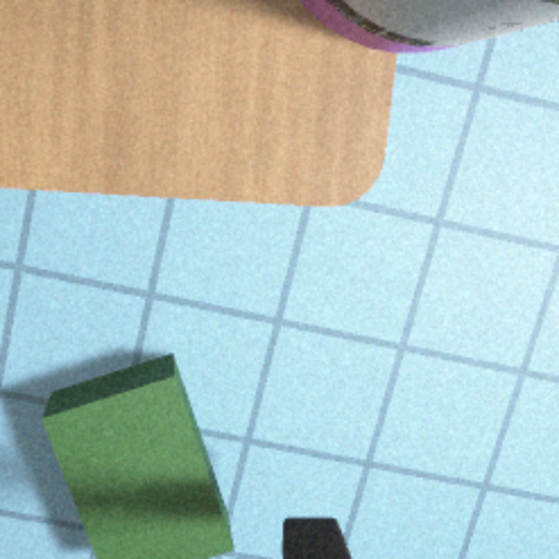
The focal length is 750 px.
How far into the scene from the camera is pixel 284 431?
0.171 metres

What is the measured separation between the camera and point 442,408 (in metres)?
0.175

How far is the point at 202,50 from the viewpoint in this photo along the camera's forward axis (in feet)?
0.492

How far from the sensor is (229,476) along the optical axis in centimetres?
17.1

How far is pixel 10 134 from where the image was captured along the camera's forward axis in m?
0.147

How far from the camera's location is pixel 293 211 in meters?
0.161

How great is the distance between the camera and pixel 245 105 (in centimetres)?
15.4

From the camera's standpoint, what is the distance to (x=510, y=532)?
0.606ft
